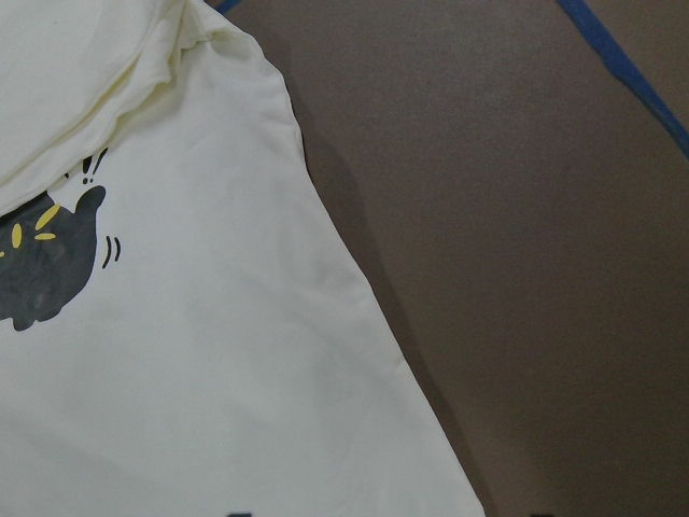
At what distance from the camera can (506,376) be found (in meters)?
0.221

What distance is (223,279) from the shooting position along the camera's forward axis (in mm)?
289

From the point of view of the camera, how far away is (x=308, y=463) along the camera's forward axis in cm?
24.4

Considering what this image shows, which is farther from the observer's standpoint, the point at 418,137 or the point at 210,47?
the point at 210,47

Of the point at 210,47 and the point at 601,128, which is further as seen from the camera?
the point at 210,47

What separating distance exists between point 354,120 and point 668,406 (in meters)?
0.202

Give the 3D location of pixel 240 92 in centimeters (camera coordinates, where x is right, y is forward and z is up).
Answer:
(-6.7, 31.8, 10.5)

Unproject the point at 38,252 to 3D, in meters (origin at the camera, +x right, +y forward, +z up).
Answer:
(-0.223, 0.359, 0.003)

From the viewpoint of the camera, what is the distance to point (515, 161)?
24.0 cm

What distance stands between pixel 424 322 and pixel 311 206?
8.8cm

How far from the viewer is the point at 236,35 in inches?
12.97

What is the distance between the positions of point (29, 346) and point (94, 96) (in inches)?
7.31

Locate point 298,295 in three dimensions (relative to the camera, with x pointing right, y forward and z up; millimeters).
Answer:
(-25, 265, -21)

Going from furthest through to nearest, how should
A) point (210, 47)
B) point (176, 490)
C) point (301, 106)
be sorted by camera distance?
point (210, 47), point (301, 106), point (176, 490)

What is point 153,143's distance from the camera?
337 mm

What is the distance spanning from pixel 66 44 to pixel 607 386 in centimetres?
45.2

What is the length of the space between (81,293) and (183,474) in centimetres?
14.3

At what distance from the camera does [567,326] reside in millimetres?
216

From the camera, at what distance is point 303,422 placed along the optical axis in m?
0.250

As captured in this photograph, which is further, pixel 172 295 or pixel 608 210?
pixel 172 295

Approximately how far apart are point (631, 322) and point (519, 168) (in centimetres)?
8.5

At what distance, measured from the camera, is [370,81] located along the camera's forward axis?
11.11 inches

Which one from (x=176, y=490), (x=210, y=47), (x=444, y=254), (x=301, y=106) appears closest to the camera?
(x=444, y=254)
